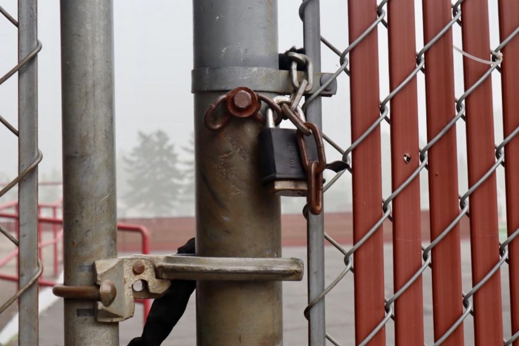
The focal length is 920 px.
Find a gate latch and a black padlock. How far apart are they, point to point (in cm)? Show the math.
Gate latch: at (165, 270), depth ~ 77.7 cm
Black padlock: at (282, 158), depth ~ 75.0 cm
Gap across the image ~ 13.7 cm
Depth gap = 77.7 - 75.0 = 2.7 cm
Total distance = sqrt(gap across the image**2 + depth gap**2) = sqrt(13.7**2 + 2.7**2) = 14.0 cm
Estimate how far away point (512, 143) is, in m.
0.937
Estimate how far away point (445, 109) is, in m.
0.901
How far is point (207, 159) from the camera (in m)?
0.773
